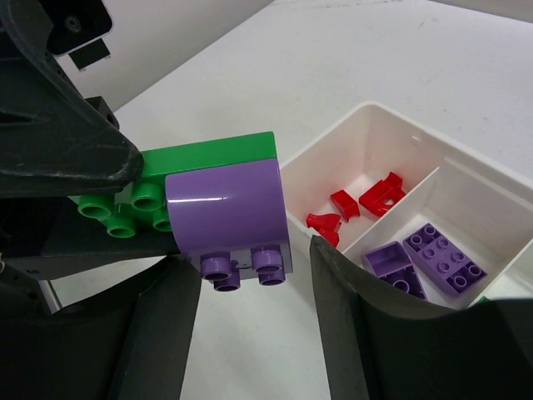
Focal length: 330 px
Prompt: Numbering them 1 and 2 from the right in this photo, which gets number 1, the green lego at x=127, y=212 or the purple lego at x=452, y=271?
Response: The purple lego.

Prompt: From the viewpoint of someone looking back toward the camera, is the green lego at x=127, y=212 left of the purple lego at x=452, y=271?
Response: No.

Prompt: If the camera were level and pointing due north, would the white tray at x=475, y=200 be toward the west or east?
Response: East.

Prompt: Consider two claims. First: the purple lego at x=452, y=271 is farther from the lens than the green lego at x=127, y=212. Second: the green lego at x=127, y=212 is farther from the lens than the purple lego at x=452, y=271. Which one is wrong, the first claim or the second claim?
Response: The second claim.

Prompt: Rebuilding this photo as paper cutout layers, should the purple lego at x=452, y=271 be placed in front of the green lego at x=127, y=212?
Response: No.

